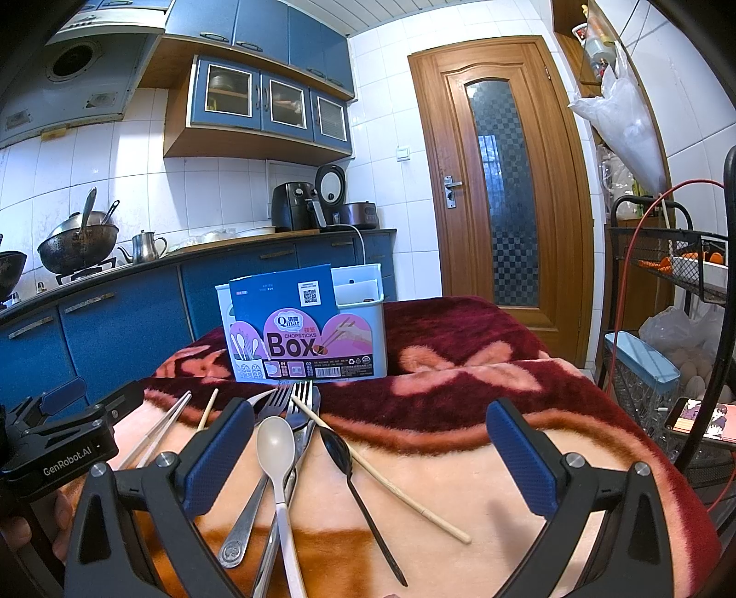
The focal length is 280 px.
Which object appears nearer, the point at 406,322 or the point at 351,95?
the point at 406,322

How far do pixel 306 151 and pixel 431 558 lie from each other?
171.3cm

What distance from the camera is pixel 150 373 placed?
57.7 centimetres

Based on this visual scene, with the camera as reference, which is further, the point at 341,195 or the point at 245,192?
the point at 341,195

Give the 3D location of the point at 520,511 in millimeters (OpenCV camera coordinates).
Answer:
(79, 100, 106)

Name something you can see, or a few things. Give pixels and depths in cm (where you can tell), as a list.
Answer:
- wooden chopstick [375,473]: 14.9 cm
- black spoon [343,453]: 16.5 cm
- wire rack [672,276]
- wooden door [502,184]: 121.1 cm
- beige spoon [276,451]: 16.6 cm

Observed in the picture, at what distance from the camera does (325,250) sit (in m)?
1.155

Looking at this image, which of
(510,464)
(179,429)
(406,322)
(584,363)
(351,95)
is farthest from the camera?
(351,95)

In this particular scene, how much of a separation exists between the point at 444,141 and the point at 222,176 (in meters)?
1.185

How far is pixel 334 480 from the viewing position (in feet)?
0.508

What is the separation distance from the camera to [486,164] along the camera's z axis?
121.2cm

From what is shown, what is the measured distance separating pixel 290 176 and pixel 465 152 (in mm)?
1040

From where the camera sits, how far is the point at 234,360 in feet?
1.010

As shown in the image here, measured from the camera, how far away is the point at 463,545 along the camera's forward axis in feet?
0.315

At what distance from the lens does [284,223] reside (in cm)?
126.7

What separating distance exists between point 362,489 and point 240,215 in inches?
58.43

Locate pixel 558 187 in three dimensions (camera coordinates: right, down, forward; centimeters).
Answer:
(94.5, -65.5, 105.7)

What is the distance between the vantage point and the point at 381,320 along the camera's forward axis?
0.289m
